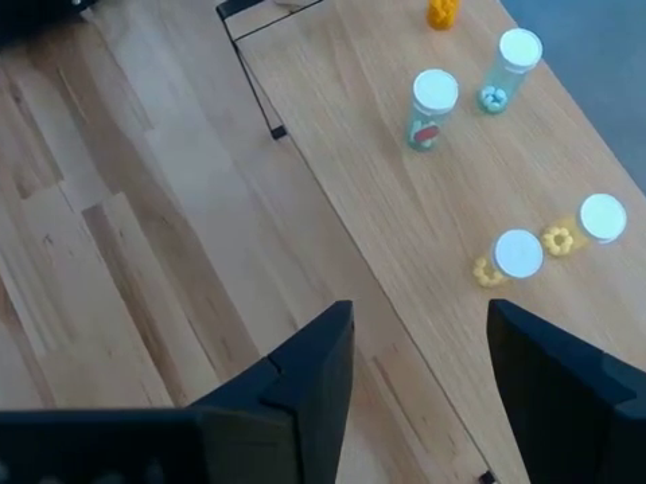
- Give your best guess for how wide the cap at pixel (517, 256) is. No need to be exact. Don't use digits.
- three centimetres
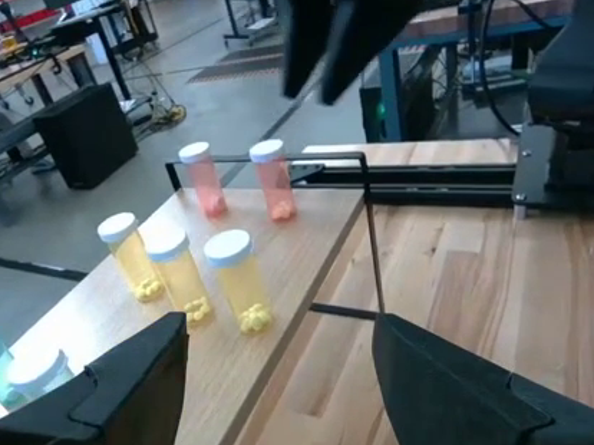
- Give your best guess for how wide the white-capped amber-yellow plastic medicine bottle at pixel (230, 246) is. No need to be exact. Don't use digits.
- two centimetres
